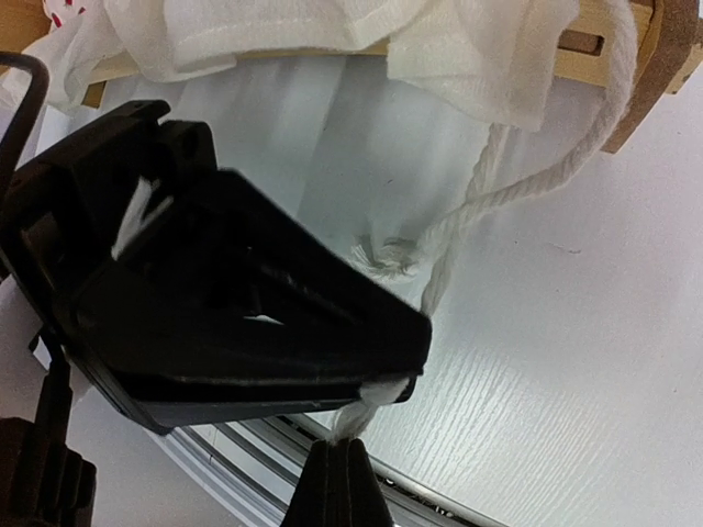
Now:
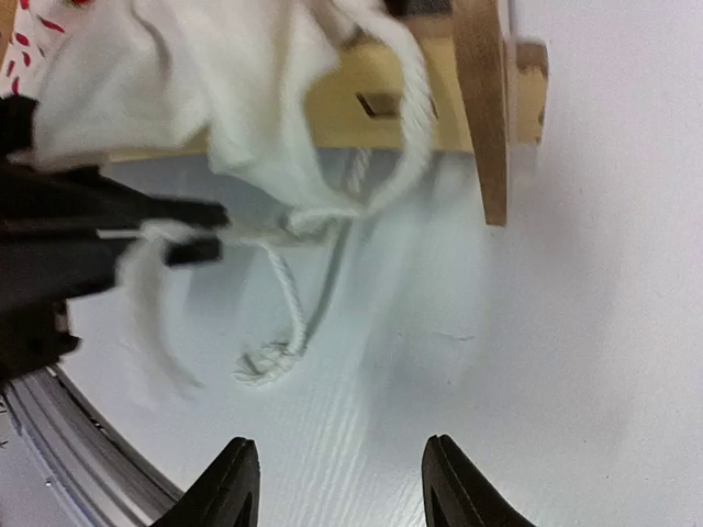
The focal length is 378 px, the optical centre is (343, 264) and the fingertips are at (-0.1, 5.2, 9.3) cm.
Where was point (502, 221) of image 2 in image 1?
[615, 149]
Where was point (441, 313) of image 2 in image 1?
[553, 226]
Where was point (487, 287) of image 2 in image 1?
[595, 206]
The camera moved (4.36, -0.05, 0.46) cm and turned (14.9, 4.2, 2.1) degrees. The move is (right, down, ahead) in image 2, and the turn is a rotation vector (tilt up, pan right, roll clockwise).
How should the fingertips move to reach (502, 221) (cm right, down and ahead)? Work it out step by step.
Match in image 1: (615, 149)
Lens distortion: too large to triangulate
Depth ≈ 14.5 cm
Right of the camera ≈ 6.5 cm
Down from the camera ≈ -1.8 cm
From the fingertips = (right, down, depth) − fingertips = (6.5, -1.8, 14.5) − (-0.1, 5.2, 9.3) = (6.6, -7.0, 5.2) cm
If I closed now, would that point be between the fingertips? no
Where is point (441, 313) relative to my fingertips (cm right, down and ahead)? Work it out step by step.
Match in image 1: (553, 226)
Lens distortion: too large to triangulate
Depth ≈ 15.7 cm
Right of the camera = (x − centre x) × depth ÷ focal length = (441 − 343) × 15.7 ÷ 378 = 4.1 cm
Down from the camera = (y − centre y) × depth ÷ focal length = (313 − 264) × 15.7 ÷ 378 = 2.0 cm
From the fingertips = (right, down, depth) − fingertips = (4.1, 2.0, 15.7) − (-0.1, 5.2, 9.3) = (4.2, -3.2, 6.4) cm
If I closed now, would that point be between the fingertips? no
